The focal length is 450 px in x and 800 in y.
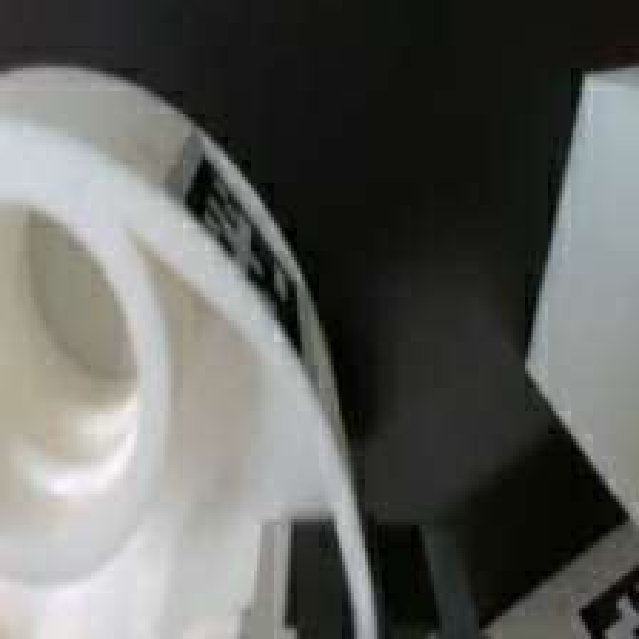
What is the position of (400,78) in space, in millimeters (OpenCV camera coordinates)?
(14, -24, 82)

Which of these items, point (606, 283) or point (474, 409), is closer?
point (606, 283)

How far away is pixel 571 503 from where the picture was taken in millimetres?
107

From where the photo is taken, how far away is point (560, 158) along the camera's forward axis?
0.292 ft

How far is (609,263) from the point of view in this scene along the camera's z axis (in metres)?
0.077

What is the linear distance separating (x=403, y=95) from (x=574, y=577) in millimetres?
78

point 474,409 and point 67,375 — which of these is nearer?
point 67,375

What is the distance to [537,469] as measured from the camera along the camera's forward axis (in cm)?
10.4

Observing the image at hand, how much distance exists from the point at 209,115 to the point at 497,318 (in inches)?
2.44

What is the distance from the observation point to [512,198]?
90 millimetres

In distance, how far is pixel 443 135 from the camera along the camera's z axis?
0.085 meters

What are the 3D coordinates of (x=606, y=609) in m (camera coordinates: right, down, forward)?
(0.063, 0.037, 0.101)

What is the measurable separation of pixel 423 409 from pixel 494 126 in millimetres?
35

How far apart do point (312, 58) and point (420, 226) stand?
28 mm

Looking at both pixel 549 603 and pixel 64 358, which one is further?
pixel 549 603

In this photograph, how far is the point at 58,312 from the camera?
0.260ft

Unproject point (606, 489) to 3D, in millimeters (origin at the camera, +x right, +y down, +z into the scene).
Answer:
(67, 23, 108)

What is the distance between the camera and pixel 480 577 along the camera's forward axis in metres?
0.109

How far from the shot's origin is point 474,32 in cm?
8.2
